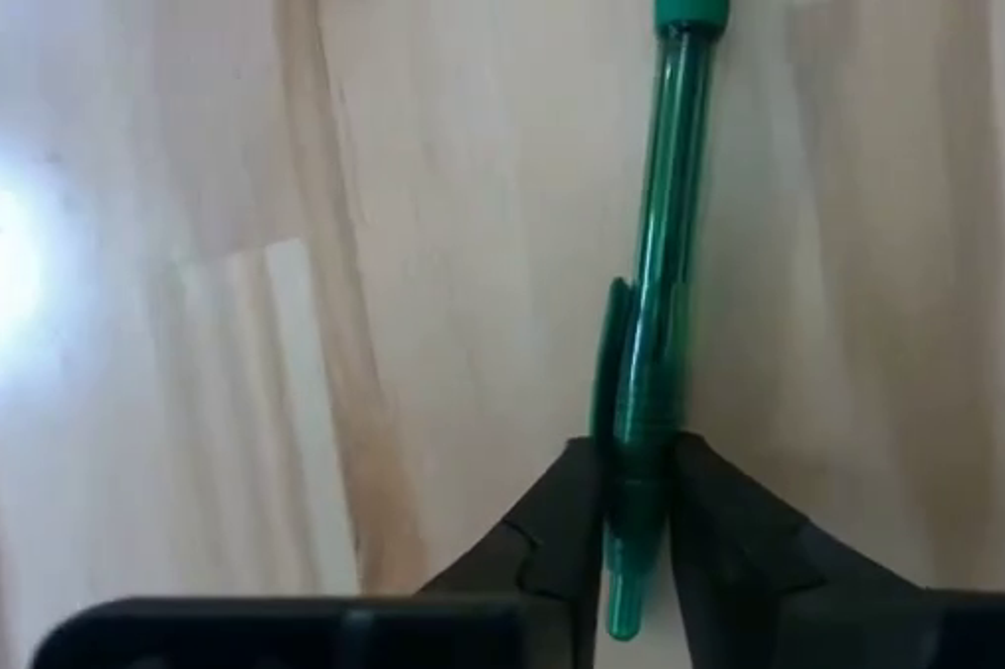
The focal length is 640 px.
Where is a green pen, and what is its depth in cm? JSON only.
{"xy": [638, 412], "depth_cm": 9.2}
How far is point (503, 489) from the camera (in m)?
0.104
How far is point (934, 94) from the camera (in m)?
0.088
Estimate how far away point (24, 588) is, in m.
0.126
